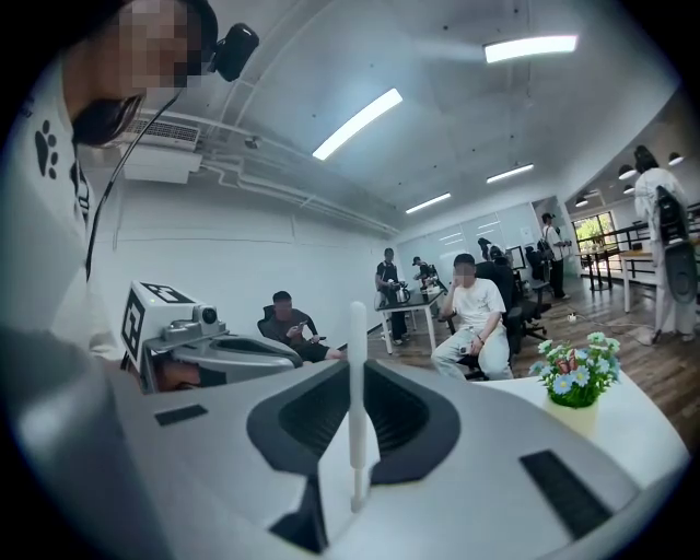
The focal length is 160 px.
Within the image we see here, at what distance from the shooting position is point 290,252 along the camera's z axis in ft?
8.886

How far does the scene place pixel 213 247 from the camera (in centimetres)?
178.7

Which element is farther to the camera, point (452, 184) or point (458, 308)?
point (452, 184)

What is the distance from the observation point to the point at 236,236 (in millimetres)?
2054

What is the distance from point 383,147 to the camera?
2.701m

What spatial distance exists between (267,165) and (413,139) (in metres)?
2.757

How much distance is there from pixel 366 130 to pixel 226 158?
7.265ft

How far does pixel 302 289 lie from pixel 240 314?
3.567ft

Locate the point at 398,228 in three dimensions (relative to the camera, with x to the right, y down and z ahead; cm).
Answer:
(147.8, -172.7, 540.9)

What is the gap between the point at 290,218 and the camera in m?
2.835

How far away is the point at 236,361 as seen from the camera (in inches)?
3.75

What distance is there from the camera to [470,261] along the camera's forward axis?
124.9 centimetres

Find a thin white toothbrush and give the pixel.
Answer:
(356,394)

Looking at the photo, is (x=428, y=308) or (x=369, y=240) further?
(x=369, y=240)

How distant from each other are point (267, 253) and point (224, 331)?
2.587 m

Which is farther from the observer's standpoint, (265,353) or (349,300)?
(349,300)

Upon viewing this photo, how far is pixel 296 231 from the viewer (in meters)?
2.899

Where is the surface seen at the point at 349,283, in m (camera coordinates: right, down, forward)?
(-0.133, 0.120, 3.688)
